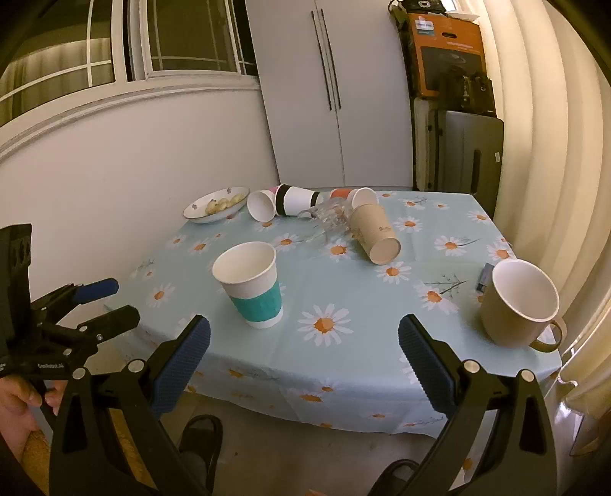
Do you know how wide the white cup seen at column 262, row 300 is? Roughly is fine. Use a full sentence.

Width-wise, the white cup seen at column 262, row 300 comes in at 6 cm.

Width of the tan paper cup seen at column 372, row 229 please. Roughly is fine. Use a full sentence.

The width of the tan paper cup seen at column 372, row 229 is 6 cm.

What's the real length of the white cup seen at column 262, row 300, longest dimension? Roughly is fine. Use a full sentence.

The physical length of the white cup seen at column 262, row 300 comes to roughly 10 cm.

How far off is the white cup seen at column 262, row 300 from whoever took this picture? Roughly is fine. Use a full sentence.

The distance between the camera and the white cup seen at column 262, row 300 comes out to 25 cm.

